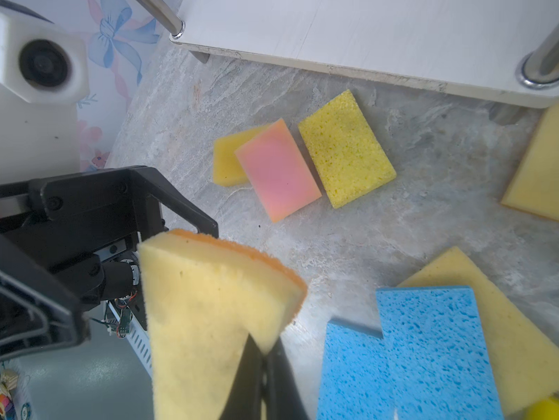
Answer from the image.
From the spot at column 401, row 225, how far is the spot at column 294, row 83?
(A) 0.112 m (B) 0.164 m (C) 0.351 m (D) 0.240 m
(D)
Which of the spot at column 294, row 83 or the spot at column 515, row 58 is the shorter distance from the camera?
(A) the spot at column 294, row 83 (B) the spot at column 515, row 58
(B)
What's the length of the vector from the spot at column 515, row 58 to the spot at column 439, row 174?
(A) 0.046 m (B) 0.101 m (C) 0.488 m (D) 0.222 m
(B)
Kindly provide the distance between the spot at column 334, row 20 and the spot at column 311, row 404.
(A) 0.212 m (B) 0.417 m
(B)
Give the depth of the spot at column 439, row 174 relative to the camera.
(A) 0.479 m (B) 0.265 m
(B)
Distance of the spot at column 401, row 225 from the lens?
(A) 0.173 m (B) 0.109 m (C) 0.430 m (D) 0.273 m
(D)
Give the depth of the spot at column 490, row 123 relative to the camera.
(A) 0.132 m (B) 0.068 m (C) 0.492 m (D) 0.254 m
(D)
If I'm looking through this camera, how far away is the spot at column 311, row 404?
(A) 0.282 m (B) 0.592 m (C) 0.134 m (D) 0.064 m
(A)
